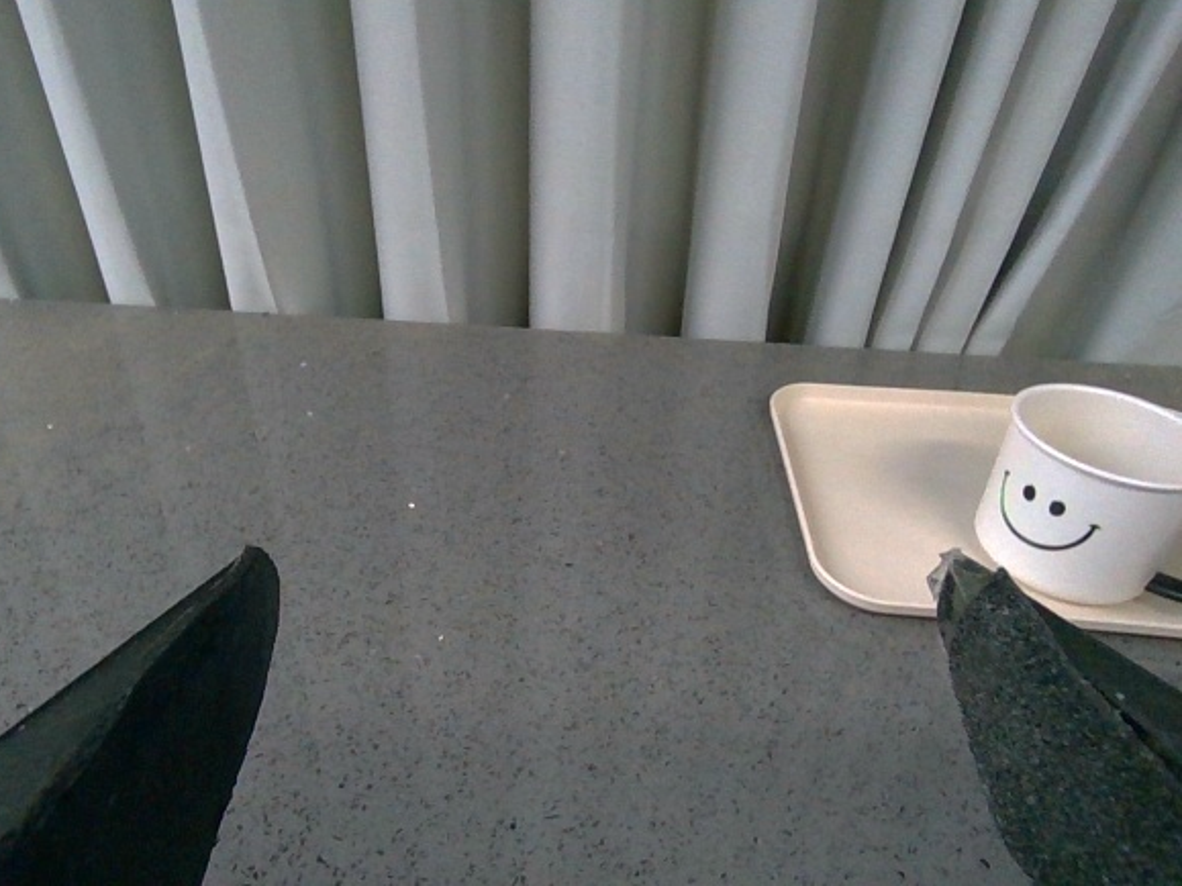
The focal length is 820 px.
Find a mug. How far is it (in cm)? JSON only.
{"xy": [1085, 501], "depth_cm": 38.7}
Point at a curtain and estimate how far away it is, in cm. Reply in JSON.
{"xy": [548, 113], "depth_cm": 59.4}
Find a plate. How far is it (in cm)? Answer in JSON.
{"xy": [874, 486], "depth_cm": 51.0}
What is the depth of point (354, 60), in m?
0.609
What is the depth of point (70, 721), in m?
0.069
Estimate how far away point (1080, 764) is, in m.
0.076
